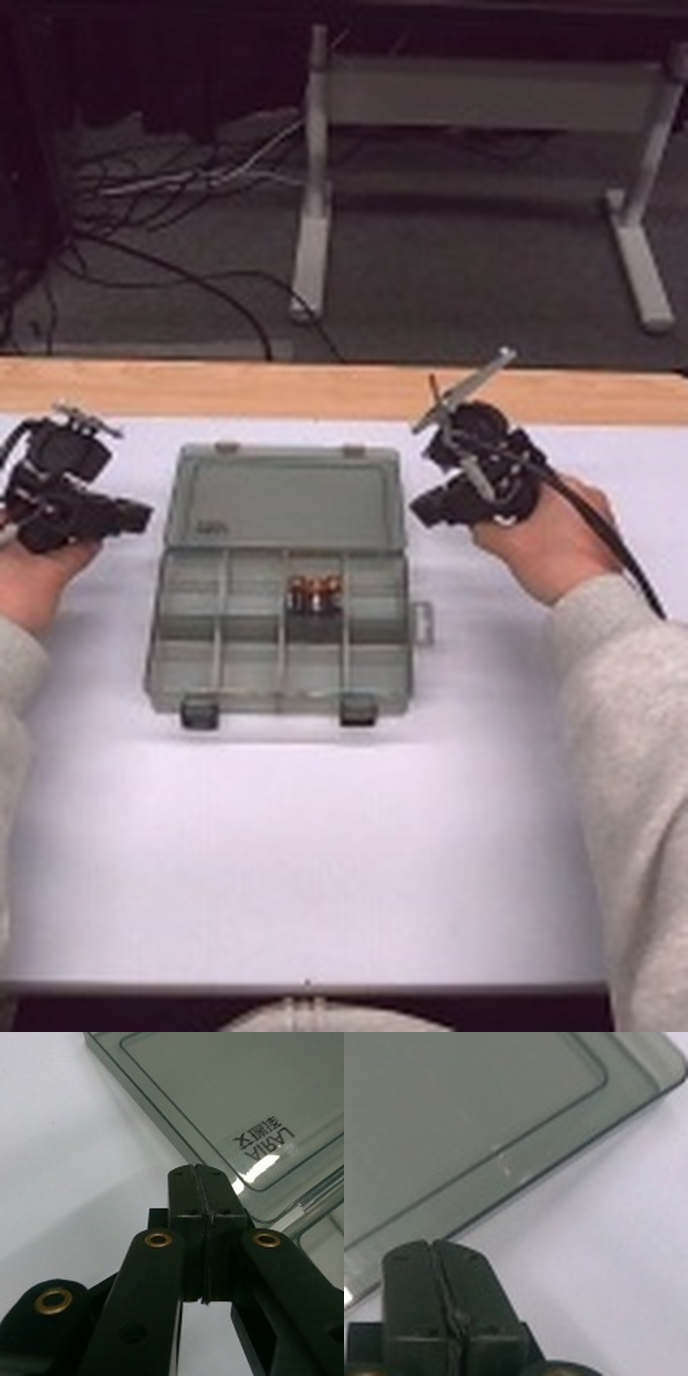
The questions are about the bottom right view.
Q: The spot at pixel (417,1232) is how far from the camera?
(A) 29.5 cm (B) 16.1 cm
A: B
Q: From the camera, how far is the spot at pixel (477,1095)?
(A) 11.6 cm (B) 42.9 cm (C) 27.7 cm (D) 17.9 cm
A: D
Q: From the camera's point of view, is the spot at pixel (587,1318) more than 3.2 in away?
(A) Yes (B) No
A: A
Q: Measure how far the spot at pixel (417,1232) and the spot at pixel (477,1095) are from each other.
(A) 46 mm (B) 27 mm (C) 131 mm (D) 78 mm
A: A
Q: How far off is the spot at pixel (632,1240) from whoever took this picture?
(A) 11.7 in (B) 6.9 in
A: B
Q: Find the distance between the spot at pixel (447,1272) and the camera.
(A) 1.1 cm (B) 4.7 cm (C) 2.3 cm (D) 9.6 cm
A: D
